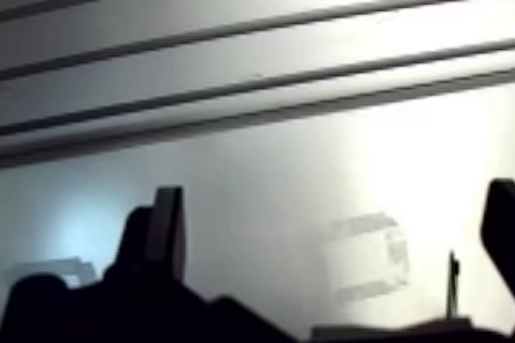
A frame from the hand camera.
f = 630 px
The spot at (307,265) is 0.0 centimeters above the table.
